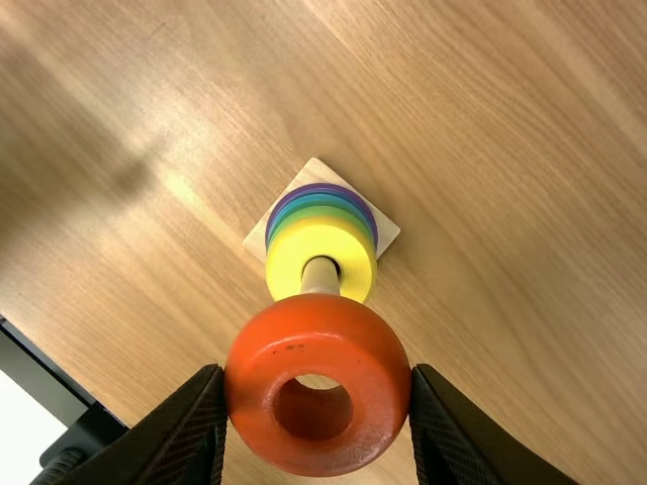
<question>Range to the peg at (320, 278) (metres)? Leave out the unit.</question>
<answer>0.143</answer>
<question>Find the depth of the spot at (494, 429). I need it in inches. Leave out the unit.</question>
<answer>2.4</answer>
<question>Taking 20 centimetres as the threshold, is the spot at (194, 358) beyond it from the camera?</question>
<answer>yes</answer>
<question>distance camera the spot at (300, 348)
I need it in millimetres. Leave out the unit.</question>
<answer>81</answer>
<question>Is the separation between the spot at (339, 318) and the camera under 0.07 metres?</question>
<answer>no</answer>
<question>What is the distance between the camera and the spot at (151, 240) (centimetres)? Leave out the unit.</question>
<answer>30.5</answer>
